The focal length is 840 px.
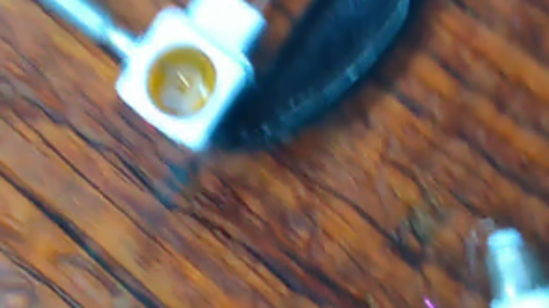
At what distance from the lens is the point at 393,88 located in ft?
1.24

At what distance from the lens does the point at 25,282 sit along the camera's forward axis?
38.6cm

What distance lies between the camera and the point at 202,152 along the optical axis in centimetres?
37.9

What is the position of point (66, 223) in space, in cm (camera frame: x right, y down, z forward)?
(-9.6, 3.2, 38.3)

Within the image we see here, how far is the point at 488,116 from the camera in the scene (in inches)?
14.90

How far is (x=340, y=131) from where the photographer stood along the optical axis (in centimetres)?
37.9

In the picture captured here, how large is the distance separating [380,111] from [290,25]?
55 millimetres

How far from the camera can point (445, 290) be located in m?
0.39

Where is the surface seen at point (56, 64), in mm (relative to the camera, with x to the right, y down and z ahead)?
(-97, -40, 374)

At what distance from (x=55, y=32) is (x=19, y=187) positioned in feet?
0.24

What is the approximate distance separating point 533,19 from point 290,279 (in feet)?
0.51

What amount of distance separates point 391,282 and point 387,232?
2.4 centimetres

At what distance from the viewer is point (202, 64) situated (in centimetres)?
33.4

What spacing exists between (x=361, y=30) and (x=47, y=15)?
0.450ft

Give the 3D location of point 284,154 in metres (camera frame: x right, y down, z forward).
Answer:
(0.005, 0.000, 0.380)

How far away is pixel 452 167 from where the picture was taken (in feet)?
1.25

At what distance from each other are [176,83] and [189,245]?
0.08 meters

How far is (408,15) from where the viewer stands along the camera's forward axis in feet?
1.18
